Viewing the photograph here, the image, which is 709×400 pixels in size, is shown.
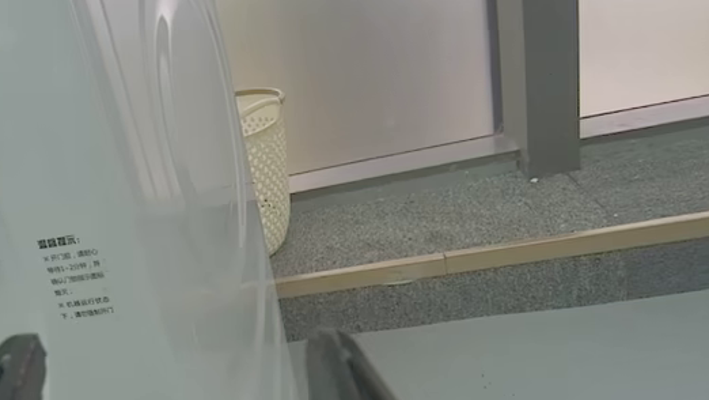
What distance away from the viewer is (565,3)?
1.153m

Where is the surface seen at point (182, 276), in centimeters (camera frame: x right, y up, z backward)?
(-10.0, -4.5, -38.4)

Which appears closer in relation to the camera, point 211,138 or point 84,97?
point 84,97

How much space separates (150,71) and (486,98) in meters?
1.000

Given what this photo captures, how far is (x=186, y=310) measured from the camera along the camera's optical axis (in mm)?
378

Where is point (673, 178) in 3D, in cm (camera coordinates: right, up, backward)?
(46.8, 2.7, -116.7)

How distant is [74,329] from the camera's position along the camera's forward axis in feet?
1.068

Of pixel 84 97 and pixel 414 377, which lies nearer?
pixel 84 97

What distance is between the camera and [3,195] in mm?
296

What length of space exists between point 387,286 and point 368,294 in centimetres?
3.1

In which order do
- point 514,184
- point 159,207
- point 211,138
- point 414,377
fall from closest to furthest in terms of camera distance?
point 159,207 → point 211,138 → point 414,377 → point 514,184

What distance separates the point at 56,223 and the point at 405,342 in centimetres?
81.3

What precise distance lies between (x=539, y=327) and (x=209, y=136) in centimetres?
68.4

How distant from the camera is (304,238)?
3.803 feet

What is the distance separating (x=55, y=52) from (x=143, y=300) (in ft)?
0.417

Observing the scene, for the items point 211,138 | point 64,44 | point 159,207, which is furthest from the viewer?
point 211,138

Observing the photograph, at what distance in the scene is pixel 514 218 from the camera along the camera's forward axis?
113.5 centimetres

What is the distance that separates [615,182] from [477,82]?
0.287m

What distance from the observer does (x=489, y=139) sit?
1.322 m

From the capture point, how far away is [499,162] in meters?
1.290

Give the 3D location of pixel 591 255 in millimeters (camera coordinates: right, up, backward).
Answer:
(328, -83, -1069)

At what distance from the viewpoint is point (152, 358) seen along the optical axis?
335 mm

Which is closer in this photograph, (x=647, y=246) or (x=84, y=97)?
(x=84, y=97)
